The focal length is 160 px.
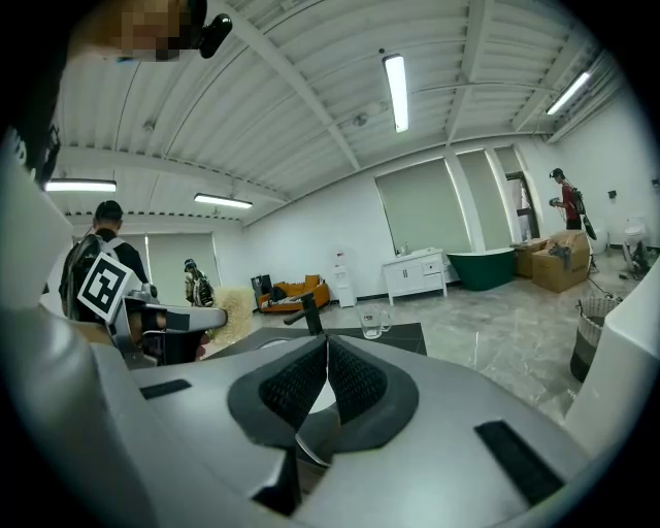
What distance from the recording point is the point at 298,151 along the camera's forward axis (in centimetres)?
227.6

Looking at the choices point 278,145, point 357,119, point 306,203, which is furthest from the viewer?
point 306,203

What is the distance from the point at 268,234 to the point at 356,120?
3683 mm

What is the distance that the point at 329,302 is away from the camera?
12.249 ft

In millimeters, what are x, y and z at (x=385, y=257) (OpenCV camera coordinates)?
(1179, -79, 3135)

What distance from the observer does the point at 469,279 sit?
2.05 meters

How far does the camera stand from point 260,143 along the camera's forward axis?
6.110ft

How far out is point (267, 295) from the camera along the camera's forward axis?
379.6cm

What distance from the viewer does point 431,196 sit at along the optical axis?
2675mm

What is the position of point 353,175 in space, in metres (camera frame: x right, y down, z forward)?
(0.553, -1.917, 3.222)

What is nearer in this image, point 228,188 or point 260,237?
point 228,188

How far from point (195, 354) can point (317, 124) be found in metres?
2.62

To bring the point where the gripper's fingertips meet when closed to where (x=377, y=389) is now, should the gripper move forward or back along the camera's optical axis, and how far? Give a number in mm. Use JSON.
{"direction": "back", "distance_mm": 37}

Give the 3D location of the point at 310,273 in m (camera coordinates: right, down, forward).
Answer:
(-0.446, 0.322, 3.899)

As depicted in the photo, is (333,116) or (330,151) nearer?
(333,116)

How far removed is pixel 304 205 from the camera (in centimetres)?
379.0

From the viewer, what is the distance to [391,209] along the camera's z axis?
3028mm

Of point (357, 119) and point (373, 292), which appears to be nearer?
point (357, 119)

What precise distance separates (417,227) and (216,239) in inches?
202.95

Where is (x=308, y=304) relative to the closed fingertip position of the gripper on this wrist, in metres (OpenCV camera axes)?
(-0.071, 0.121, 0.496)

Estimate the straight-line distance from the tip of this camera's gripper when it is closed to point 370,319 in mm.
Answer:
414

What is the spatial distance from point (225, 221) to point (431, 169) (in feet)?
18.28

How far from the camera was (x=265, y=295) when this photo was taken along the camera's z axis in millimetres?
3834

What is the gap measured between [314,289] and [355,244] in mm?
1327

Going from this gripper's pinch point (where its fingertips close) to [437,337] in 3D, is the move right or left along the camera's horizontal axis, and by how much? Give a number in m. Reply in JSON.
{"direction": "right", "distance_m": 1.165}

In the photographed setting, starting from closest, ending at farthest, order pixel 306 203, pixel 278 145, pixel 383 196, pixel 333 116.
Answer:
pixel 333 116 < pixel 278 145 < pixel 383 196 < pixel 306 203

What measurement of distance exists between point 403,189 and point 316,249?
238.7 centimetres
